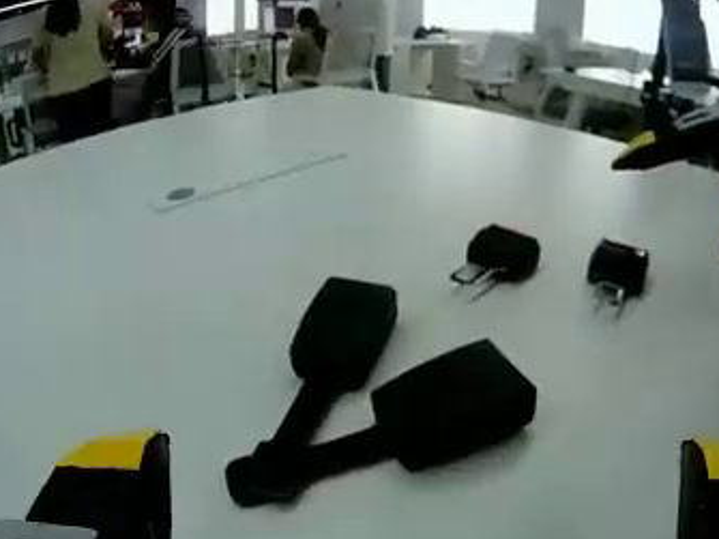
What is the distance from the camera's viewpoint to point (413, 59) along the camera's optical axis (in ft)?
11.387

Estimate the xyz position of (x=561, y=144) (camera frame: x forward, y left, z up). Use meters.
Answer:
(0.664, -0.324, 0.199)

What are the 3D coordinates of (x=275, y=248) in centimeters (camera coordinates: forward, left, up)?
(40.4, 7.5, 1.8)

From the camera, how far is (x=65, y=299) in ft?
1.103

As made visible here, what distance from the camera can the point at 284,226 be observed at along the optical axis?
0.438m

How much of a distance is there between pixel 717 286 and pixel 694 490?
33.8cm

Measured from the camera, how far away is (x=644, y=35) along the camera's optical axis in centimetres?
296.8

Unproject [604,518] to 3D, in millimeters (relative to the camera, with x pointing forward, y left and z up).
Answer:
(167, -107, -120)

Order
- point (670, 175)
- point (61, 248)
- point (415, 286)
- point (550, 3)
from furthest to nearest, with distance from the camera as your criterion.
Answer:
1. point (550, 3)
2. point (670, 175)
3. point (61, 248)
4. point (415, 286)

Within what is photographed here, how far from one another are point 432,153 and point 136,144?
532 millimetres

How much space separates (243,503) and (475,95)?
3540mm

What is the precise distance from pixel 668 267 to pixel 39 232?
670mm

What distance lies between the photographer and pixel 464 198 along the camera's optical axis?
48.5 cm

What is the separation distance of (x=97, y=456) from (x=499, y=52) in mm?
3568

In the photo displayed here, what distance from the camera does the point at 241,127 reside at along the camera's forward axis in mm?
800

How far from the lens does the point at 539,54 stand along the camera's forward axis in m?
2.795

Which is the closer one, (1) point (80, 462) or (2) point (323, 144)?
(1) point (80, 462)

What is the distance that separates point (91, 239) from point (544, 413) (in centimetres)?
45.1

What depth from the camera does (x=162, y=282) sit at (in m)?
0.358

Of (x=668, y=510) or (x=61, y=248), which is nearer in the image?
(x=668, y=510)

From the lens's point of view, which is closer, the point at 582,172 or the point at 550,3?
the point at 582,172

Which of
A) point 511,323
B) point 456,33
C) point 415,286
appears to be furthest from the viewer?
point 456,33

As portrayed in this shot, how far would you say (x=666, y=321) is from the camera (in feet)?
0.921
